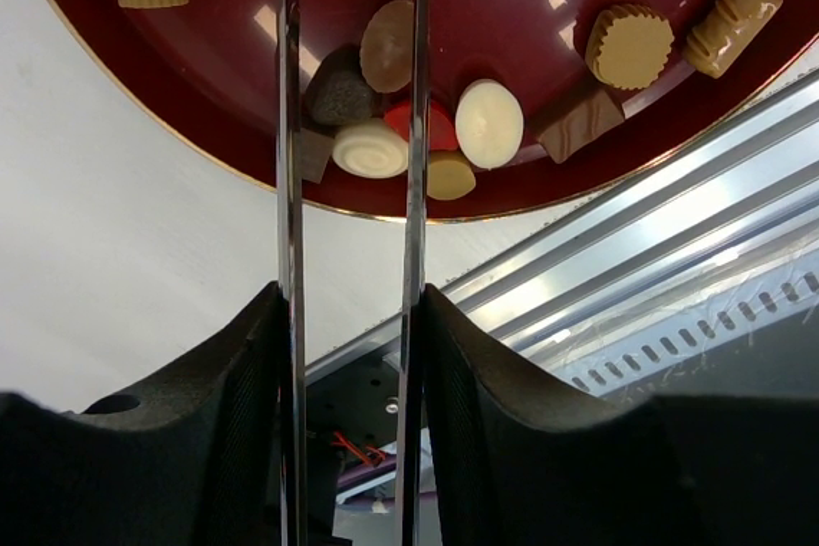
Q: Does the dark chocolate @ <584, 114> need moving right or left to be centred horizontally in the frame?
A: Left.
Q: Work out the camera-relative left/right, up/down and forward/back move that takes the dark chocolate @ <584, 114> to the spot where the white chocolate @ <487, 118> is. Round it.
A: Left by 4 centimetres, down by 0 centimetres, forward by 0 centimetres.
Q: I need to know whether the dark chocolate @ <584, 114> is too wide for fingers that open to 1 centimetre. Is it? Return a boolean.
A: True
